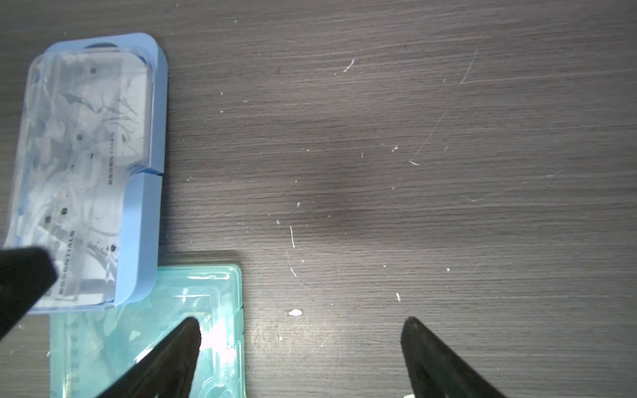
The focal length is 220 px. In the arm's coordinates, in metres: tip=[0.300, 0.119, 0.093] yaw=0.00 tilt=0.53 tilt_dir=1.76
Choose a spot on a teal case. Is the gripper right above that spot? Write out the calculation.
Teal case: pixel (100, 342)
Where the gripper would land: (319, 275)
Error right in the image ≈ -0.189 m
Error up in the image ≈ -0.059 m
Image right, in the arm's axes = (cos(yaw), sin(yaw)) = (cos(0.00), sin(0.00)) = (1.000, 0.000)
Image up, in the arm's axes = (-sin(yaw), cos(yaw)) = (0.000, 1.000)
Move = error right * image right + error up * image up = -0.189 * (1.000, 0.000) + (-0.059) * (0.000, 1.000) = (-0.189, -0.059) m
Target = tip + move = (0.300, 0.119) + (-0.189, -0.059) = (0.111, 0.060) m
Distance to move = sqrt((-0.189)^2 + (-0.059)^2) = 0.198 m
Lined up (within 0.02 m)? 0.198 >= 0.02, so no
